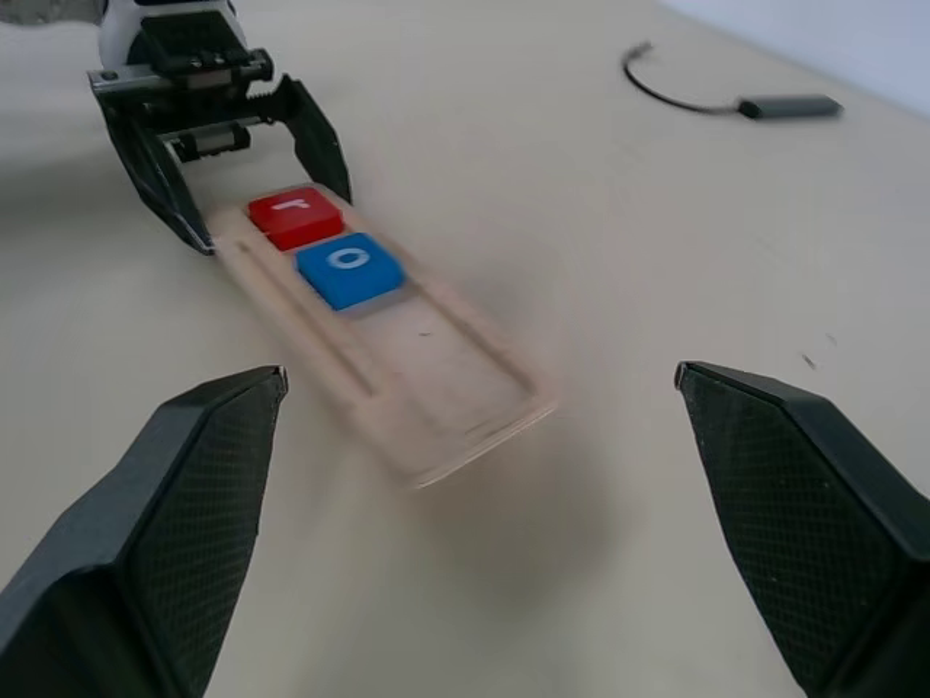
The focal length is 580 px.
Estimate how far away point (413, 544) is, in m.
0.160
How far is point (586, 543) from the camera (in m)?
0.168
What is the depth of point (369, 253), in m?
0.216
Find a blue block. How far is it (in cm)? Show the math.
Location: (350, 269)
Endpoints: (311, 283), (390, 254)
Size in pixels = sqrt((390 - 311)^2 + (283 - 254)^2) = 84 px
True size ≈ 3.2 cm
Depth = focal length * true size / size in pixels = 580 * 3.2 / 84 = 22.1 cm
